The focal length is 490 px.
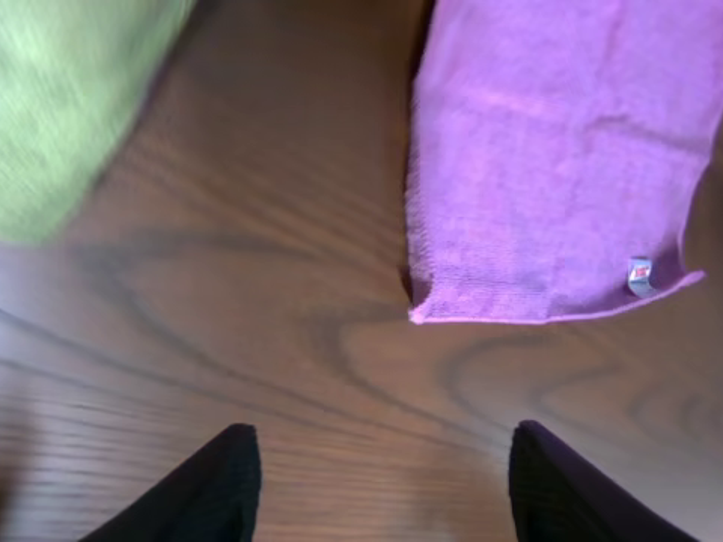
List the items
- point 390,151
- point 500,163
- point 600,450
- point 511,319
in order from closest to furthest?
1. point 390,151
2. point 500,163
3. point 511,319
4. point 600,450

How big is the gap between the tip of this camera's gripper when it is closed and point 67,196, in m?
0.138

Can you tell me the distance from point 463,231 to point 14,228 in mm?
214

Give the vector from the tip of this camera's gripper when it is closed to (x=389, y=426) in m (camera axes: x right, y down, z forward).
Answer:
(0.016, 0.063, 0.209)

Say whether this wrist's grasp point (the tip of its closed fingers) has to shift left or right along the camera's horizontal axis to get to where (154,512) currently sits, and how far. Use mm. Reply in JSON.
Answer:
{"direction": "left", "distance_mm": 29}

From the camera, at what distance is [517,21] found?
0.870ft

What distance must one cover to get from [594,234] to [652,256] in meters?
0.074

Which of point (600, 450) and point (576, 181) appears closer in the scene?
point (576, 181)

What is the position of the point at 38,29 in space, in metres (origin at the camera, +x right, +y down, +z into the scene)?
(-0.090, -0.067, 0.138)

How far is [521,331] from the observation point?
338mm

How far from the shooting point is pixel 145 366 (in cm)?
22.7

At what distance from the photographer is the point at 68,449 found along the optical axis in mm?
221

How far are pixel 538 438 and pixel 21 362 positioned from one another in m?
0.209

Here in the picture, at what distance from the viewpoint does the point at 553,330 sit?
1.159ft

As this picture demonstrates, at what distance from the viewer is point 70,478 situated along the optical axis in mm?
224

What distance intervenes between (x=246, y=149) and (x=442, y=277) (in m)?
0.133

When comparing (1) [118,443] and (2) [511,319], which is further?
(2) [511,319]

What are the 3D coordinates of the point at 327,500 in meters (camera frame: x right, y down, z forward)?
(-0.020, 0.140, 0.297)

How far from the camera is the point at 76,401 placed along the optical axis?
21.7 centimetres

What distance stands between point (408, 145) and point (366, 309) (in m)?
0.092

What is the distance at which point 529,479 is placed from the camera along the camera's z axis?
0.231 feet

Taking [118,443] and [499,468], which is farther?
[499,468]

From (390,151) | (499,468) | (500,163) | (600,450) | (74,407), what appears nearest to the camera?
(74,407)

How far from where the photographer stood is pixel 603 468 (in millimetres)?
438

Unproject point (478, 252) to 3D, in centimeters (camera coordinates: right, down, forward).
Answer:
(7.1, -1.2, 29.5)

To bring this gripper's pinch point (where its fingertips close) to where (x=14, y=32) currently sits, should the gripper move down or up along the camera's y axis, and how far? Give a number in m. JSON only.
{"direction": "up", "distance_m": 0.100}

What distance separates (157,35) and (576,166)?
26.3 centimetres
